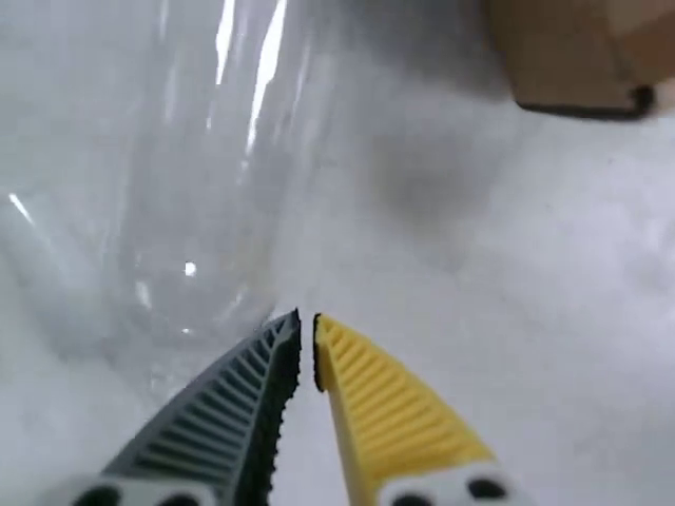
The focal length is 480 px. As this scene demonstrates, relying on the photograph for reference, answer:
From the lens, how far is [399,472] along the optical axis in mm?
81

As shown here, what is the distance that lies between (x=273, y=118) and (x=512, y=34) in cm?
6.3

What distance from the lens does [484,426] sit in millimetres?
156

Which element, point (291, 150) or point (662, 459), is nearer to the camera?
point (291, 150)

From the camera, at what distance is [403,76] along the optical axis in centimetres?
12.7

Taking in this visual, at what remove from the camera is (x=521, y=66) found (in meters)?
0.118

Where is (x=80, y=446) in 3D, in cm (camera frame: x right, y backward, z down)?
(-8.3, -15.4, 6.2)

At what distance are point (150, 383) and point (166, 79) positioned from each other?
91mm

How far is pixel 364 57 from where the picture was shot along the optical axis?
126 millimetres

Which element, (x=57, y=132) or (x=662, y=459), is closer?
(x=57, y=132)

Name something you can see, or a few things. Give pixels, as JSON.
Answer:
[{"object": "capless clear bottle", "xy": [180, 221]}]

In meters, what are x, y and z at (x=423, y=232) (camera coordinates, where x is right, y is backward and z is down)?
(0.024, -0.138, -0.006)

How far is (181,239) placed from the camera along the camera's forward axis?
0.137 meters

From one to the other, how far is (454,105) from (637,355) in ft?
0.322

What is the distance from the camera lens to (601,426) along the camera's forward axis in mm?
157

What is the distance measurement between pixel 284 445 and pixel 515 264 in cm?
9.4

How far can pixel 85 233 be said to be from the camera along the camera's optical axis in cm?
13.6
